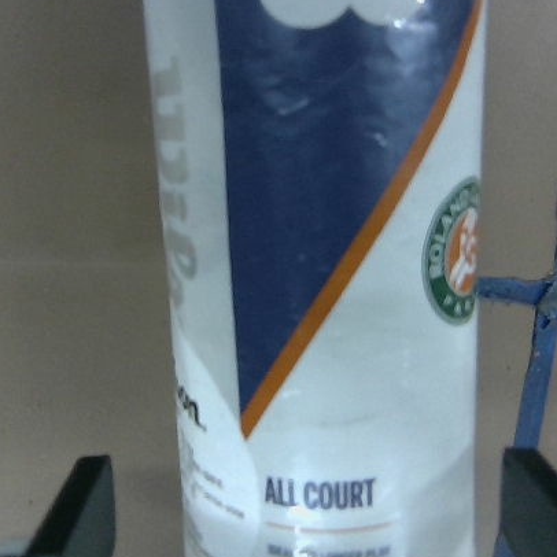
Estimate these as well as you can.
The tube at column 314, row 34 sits 10.9 centimeters from the gripper's fingertips.
